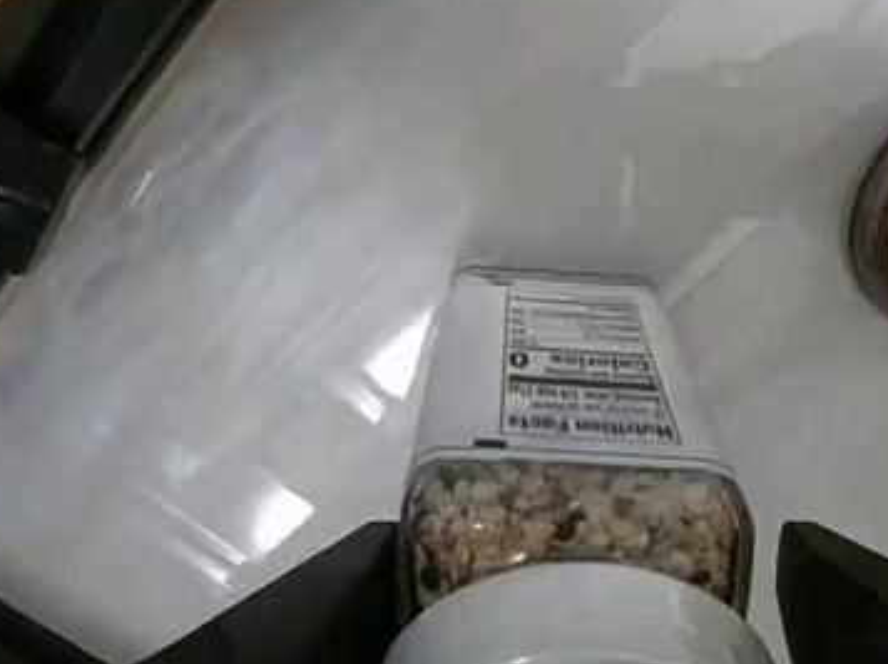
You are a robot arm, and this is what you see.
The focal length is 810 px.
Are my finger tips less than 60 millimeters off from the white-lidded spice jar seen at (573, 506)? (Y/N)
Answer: Y
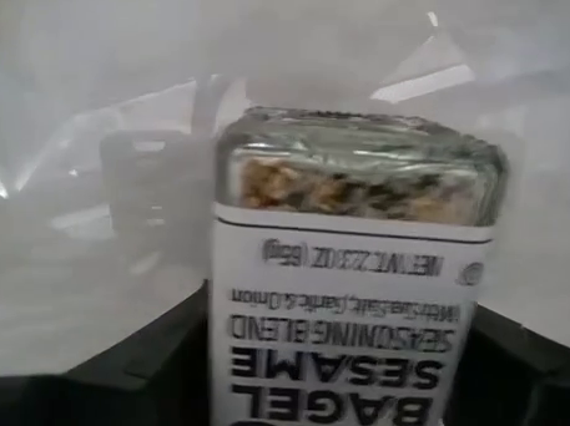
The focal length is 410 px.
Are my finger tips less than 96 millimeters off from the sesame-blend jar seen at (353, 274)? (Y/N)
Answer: Y
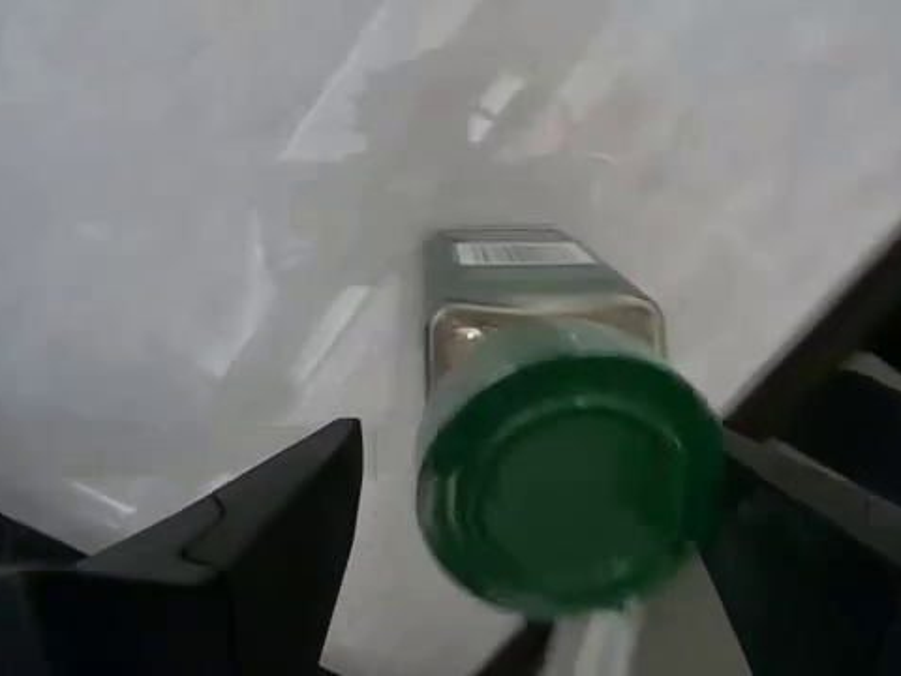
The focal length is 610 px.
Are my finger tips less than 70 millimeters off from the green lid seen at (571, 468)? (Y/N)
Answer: Y
